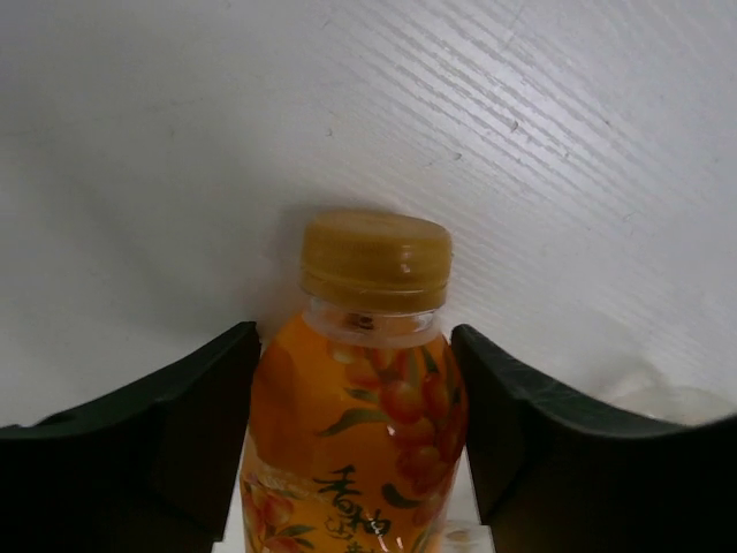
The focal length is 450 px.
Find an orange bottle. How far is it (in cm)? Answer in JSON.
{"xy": [357, 438], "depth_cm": 10.5}
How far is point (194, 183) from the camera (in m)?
0.129
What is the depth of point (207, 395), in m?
0.108
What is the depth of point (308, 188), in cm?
13.4
